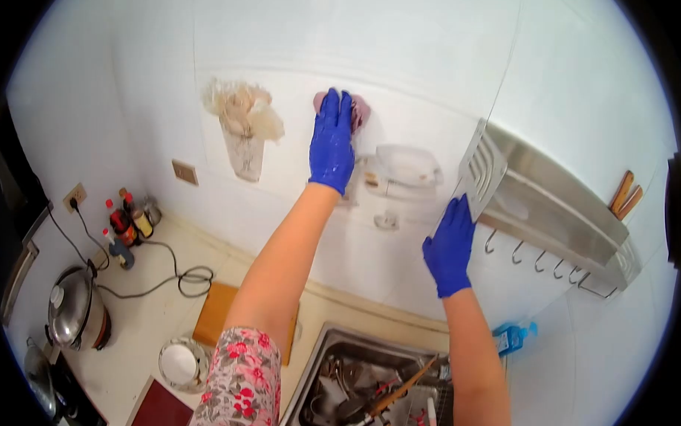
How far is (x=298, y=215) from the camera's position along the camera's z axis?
31.4 cm

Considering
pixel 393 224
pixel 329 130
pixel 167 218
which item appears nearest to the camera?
pixel 329 130

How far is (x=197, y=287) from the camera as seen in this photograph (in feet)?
2.235

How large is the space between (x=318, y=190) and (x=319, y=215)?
0.041m

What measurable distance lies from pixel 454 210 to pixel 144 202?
115.6cm

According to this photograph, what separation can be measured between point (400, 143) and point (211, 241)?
81.5cm

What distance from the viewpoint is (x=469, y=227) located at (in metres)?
0.373

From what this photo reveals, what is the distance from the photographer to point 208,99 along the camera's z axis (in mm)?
408

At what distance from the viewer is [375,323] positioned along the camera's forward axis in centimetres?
71.2

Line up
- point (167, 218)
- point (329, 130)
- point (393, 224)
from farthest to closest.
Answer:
1. point (167, 218)
2. point (393, 224)
3. point (329, 130)

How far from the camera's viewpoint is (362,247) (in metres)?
0.568

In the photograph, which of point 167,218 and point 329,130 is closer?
point 329,130

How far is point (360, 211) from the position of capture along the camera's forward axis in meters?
0.494

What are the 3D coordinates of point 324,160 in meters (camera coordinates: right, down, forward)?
(-0.025, -0.081, 0.351)

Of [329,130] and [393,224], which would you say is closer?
[329,130]

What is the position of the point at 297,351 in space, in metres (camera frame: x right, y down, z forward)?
(-0.130, 0.429, 0.607)

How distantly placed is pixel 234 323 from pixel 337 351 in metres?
0.683

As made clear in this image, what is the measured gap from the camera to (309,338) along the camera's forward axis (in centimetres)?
64.4

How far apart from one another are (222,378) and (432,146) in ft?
1.446

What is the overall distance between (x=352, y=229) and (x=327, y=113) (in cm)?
28.3

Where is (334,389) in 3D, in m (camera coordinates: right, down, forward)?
(-0.017, 0.623, 0.632)

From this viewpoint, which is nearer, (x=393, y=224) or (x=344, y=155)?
(x=344, y=155)

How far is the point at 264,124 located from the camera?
422 millimetres
